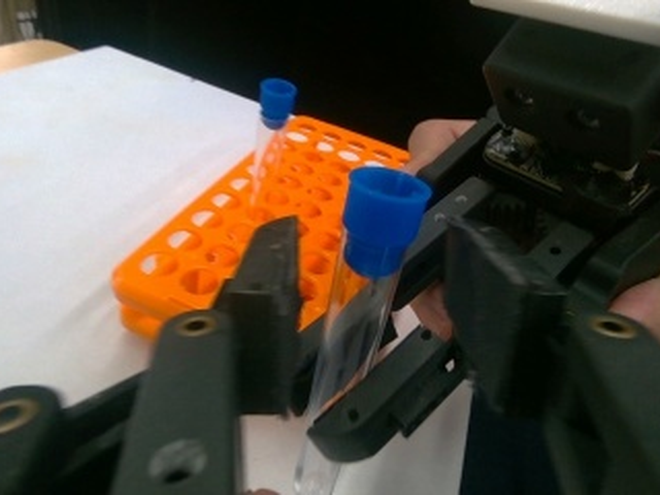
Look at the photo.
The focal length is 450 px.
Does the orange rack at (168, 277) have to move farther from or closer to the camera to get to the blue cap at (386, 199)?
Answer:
Closer.
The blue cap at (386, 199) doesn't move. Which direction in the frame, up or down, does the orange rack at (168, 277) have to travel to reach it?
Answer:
Up.
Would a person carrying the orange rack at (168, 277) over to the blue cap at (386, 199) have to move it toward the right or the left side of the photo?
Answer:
Right.
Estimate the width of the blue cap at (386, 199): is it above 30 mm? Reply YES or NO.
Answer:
NO.
